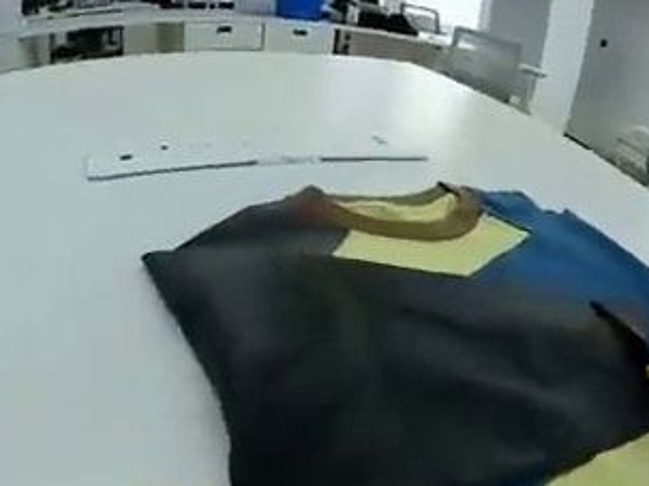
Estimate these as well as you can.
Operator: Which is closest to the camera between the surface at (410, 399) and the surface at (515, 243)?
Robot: The surface at (410, 399) is closer.
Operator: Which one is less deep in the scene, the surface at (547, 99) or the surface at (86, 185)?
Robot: I'd say the surface at (86, 185).
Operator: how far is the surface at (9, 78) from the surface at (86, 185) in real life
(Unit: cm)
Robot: Around 56.9 cm, point to point.
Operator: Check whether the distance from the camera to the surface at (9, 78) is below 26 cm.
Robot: no
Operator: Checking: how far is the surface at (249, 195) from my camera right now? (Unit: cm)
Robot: Approximately 29.3 cm.
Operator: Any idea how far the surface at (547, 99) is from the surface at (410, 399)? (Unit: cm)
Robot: Around 436.6 cm, point to point.
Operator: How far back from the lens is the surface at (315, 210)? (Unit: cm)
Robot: Estimated at 27.1 cm.
